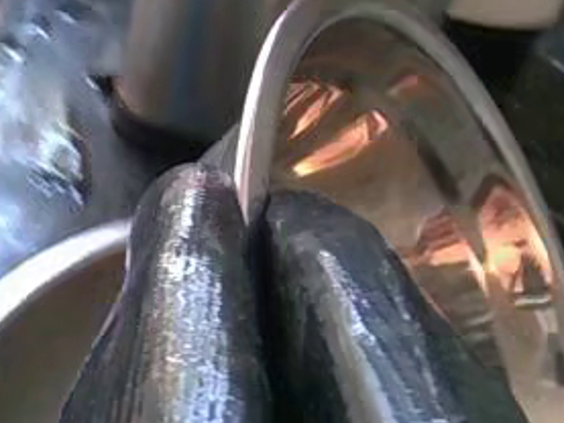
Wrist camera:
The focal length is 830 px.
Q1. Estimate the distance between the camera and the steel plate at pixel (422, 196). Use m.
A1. 0.192 metres

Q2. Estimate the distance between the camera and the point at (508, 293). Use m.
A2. 0.198 metres

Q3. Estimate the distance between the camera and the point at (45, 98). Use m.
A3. 0.306 metres

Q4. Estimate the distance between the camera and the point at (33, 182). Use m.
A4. 0.267 metres

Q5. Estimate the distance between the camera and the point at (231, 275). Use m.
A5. 0.072 metres

